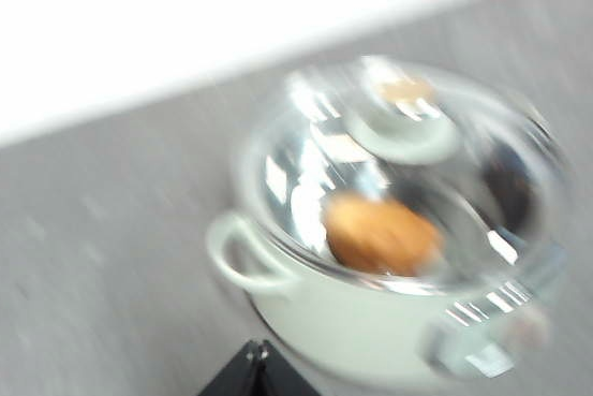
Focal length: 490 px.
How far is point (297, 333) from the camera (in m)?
0.370
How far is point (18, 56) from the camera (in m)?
0.623
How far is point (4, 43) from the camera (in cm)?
60.7
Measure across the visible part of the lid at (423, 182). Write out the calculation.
Physical size: about 23.3 cm
Edges: (249, 137), (557, 218)
Size in the image = sqrt((557 - 249)^2 + (218 - 137)^2) = 318 px
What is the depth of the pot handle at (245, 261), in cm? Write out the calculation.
Physical size: about 3.7 cm
Edges: (226, 277), (265, 245)
Size in the image = sqrt((265 - 226)^2 + (277 - 245)^2) = 50 px
Depth = focal length * physical size / size in the image = 490 * 3.7 / 50 = 36.3 cm
